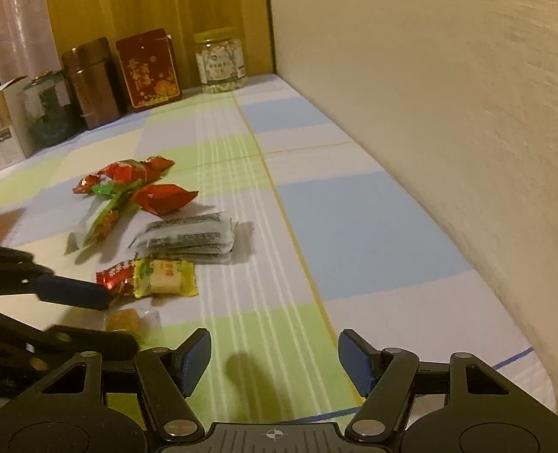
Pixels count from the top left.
Am I right that pixel [383, 215] is closer to the camera than pixel [453, 402], or not? True or false? False.
Am I right that pixel [180, 335] is closer to the camera than pixel [347, 158], or not? True or false? True.
Am I right that pixel [131, 5] is closer to the camera than pixel [385, 330], or not? True or false? False.
the camera and pixel [1, 280] less than 9 cm apart? True or false? False.
Could you tell me how far apart pixel [131, 5] and pixel [180, 335] really are? 72.4 cm.
